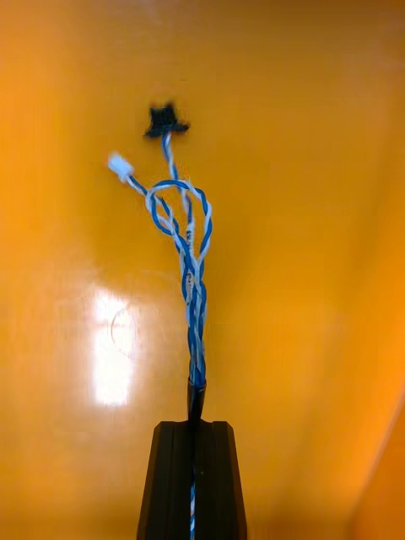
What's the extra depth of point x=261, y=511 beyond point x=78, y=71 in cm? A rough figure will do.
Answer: ~9 cm
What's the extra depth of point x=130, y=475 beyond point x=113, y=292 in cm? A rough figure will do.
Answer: ~4 cm
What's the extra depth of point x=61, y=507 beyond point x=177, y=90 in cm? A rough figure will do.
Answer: ~7 cm
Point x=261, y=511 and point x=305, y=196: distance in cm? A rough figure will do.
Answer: ~19 cm
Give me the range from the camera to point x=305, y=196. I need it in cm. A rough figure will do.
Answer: ~13 cm
